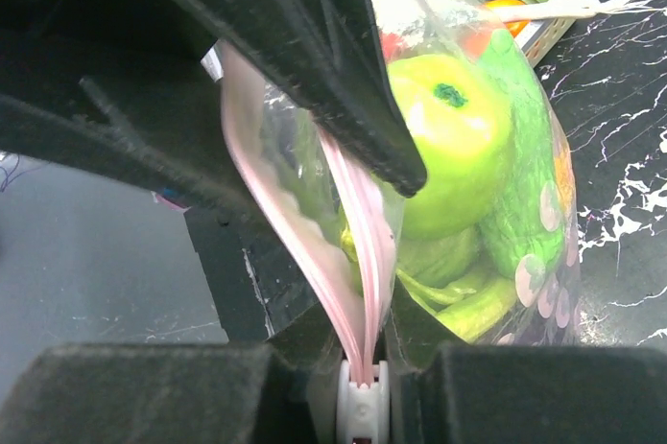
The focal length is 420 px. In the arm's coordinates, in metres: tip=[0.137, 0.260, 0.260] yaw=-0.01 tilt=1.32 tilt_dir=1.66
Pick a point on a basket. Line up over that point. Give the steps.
Basket: pixel (542, 32)
Where the gripper would land: (366, 271)
Gap right in the image ~ 0.105 m
Gap up in the image ~ 0.254 m
Image right, in the arm's axes = (cos(yaw), sin(yaw)) = (cos(-0.01), sin(-0.01)) = (1.000, -0.010)
Image up, in the arm's axes = (-sin(yaw), cos(yaw)) = (0.010, 1.000)
Move = gap right * image right + gap up * image up = 0.105 * (1.000, -0.010) + 0.254 * (0.010, 1.000) = (0.108, 0.253) m
Goal = tip + move = (0.137, 0.260) + (0.108, 0.253) = (0.245, 0.513) m
Distance to move = sqrt(0.108**2 + 0.253**2) = 0.275 m
Lined up before moving (within 0.02 m)? 0.275 >= 0.02, so no
